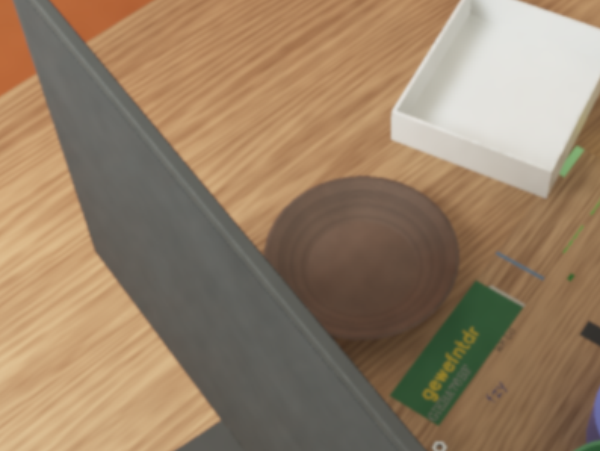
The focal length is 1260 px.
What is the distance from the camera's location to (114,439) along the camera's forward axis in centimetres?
102.7

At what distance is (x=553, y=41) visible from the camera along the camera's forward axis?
1242mm

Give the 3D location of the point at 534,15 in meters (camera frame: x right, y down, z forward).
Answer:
(0.231, -0.207, 1.228)

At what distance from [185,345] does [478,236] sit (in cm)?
33.6

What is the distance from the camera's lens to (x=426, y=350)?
41.62 inches

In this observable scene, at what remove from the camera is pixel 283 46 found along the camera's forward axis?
1.261m

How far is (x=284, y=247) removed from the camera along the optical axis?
110.5 centimetres

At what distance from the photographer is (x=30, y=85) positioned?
124.5 cm

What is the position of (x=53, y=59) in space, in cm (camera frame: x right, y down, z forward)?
(-14.9, -10.0, 77.5)

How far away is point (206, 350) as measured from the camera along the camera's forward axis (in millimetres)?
839

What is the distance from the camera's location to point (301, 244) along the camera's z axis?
1.114 m

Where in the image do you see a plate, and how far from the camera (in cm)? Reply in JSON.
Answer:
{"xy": [364, 255], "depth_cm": 111.0}
